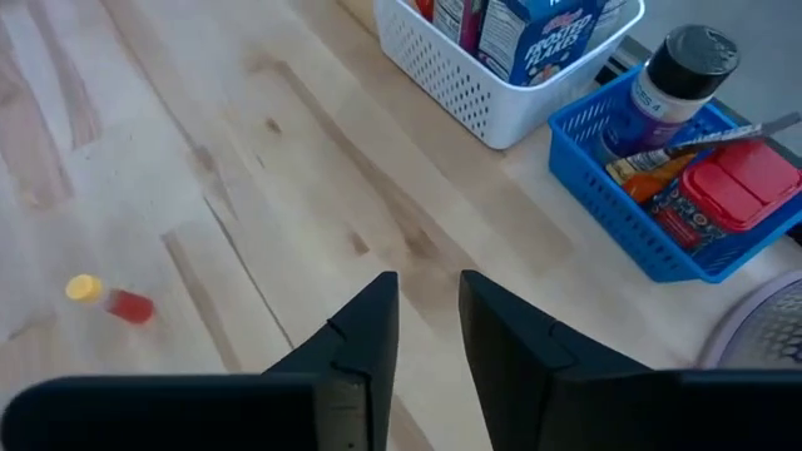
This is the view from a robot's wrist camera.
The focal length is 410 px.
Q: How far must the arm move sideways so the gripper is aligned with the blue bin at x=578, y=123?
Options: 13.0 cm to the left | 13.0 cm to the right
A: 13.0 cm to the right
Q: Tell me how much farther the gripper must advance to line up with the blue bin at x=578, y=123.
Options: 37.1 cm | 23.0 cm
A: 23.0 cm
